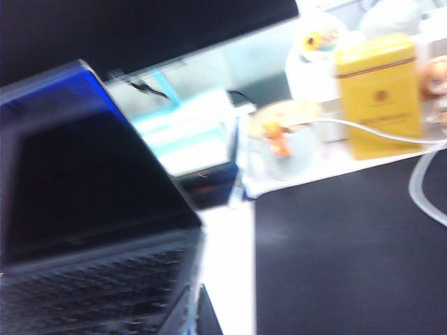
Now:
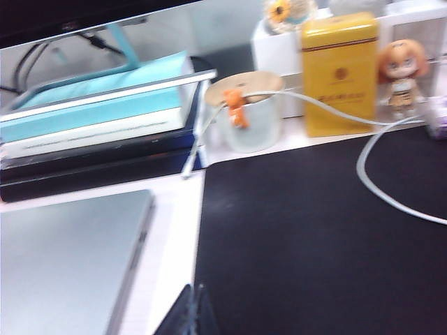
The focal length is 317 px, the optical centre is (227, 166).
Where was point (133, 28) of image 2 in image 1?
[172, 71]
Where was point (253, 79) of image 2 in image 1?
[292, 109]
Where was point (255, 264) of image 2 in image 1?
[314, 297]
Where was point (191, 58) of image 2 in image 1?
[228, 93]
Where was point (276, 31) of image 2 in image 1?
[309, 60]
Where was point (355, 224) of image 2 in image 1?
[415, 251]
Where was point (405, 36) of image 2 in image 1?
[445, 52]
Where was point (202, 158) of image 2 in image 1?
[247, 189]
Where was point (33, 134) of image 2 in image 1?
hidden
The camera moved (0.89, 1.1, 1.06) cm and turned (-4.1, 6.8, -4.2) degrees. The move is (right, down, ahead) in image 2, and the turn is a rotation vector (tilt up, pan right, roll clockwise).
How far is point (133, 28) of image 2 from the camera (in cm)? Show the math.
Same point in image 1: (172, 71)
Lens distortion: small
Corrected for the turn = (172, 71) rotated by (4.1, -6.8, 4.2) degrees = (139, 37)
Disparity in y = 37 - 28 = 9 px, too small to triangulate
Depth by eye ≈ 59.6 cm
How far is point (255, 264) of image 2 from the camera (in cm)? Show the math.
Same point in image 1: (314, 297)
Lens distortion: small
Corrected for the turn = (314, 297) rotated by (4.1, -6.8, 4.2) degrees = (264, 273)
Disparity in x = 264 - 255 = 9 px, too small to triangulate
Depth by eye ≈ 26.9 cm
